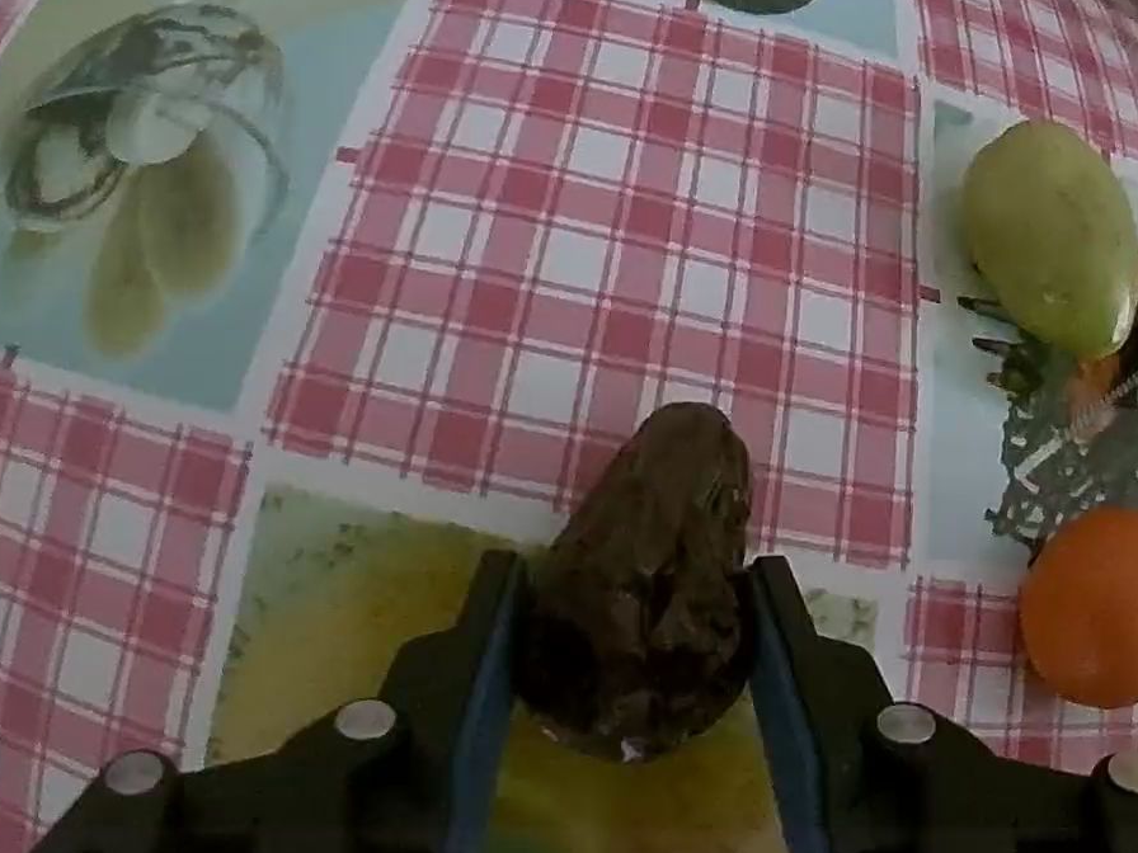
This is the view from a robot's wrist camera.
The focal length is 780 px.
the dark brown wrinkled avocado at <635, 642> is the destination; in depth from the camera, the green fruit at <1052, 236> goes closer
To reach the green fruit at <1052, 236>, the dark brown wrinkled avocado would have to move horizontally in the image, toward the right.
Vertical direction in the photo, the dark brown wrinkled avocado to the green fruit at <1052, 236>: up.
